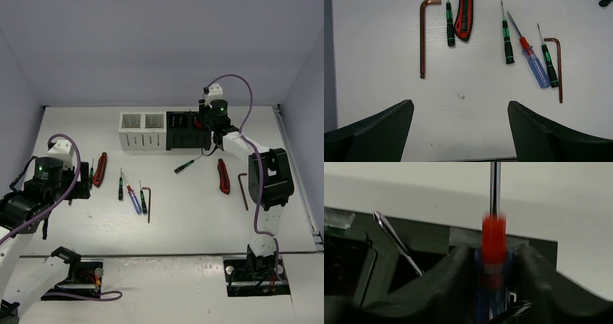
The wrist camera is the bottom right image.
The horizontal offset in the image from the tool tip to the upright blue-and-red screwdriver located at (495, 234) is 0.001 m to the right.
